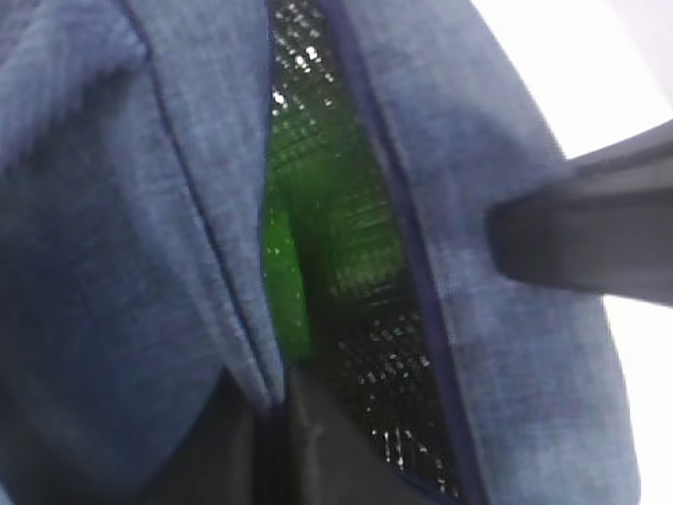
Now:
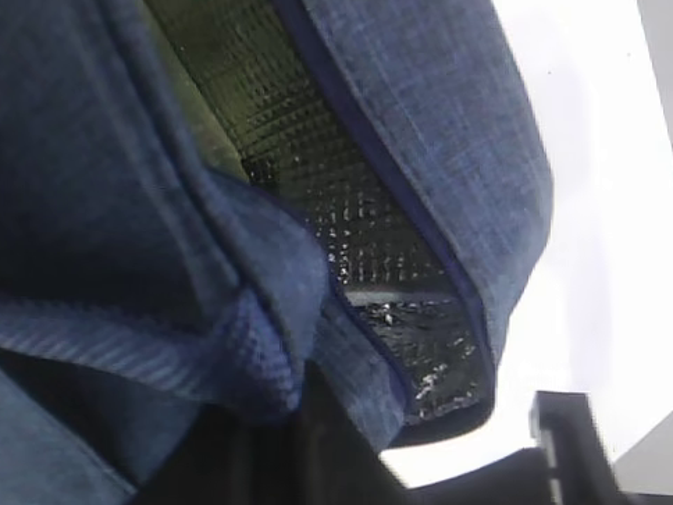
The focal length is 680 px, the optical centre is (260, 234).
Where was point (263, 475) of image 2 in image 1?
moved
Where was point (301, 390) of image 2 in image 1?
on the gripper
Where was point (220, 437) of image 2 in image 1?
on the gripper
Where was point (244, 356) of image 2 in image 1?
moved
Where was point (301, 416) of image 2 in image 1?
on the gripper
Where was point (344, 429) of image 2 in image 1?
on the gripper
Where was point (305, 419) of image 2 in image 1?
on the gripper
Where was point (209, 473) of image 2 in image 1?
on the gripper
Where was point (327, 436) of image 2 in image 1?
on the gripper
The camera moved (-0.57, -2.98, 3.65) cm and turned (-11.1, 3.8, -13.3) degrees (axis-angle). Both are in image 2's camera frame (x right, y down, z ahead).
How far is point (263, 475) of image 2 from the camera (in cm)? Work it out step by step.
In image 1: it moved, so can't triangulate
Estimated depth ≈ 9.5 cm
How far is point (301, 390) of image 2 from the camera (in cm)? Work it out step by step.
In image 1: it moves with the camera, so can't triangulate
Estimated depth ≈ 9.9 cm
